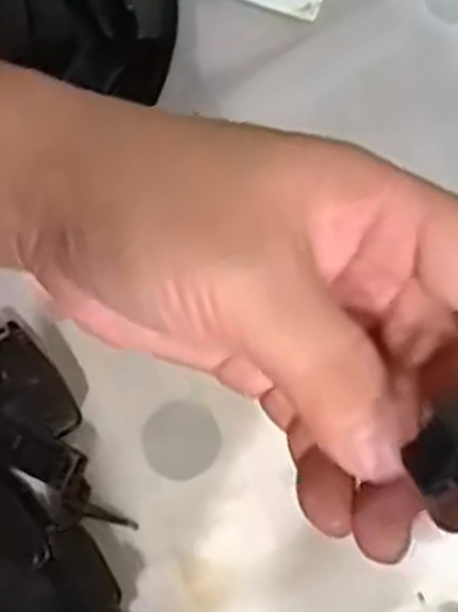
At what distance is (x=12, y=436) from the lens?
0.366 metres

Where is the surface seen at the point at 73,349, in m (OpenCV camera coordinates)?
(-0.065, 0.018, 0.381)

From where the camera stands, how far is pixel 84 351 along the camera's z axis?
1.248 feet

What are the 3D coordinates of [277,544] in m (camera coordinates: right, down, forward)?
(0.019, 0.096, 0.367)

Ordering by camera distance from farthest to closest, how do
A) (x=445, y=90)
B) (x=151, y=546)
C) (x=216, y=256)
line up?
(x=445, y=90) > (x=151, y=546) > (x=216, y=256)

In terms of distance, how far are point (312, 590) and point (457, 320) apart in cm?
19.6

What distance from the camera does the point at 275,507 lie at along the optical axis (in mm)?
369

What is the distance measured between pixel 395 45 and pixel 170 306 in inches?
10.89

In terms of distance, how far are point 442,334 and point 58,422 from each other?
19.7cm

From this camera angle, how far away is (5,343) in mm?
369

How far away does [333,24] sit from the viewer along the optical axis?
16.36 inches

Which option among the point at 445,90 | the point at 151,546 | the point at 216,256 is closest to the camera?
the point at 216,256

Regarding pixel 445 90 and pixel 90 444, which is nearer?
pixel 90 444

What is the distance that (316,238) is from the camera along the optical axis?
0.634ft

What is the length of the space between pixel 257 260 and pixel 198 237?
1.3 centimetres

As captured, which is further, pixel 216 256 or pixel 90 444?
pixel 90 444

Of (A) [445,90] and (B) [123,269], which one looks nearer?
(B) [123,269]

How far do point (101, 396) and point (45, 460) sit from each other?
3.5 cm

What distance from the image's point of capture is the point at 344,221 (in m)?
0.193

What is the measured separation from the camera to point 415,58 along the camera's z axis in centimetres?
41.8

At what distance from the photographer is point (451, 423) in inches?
6.90

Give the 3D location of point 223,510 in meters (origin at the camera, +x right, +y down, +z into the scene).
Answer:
(-0.002, 0.083, 0.370)
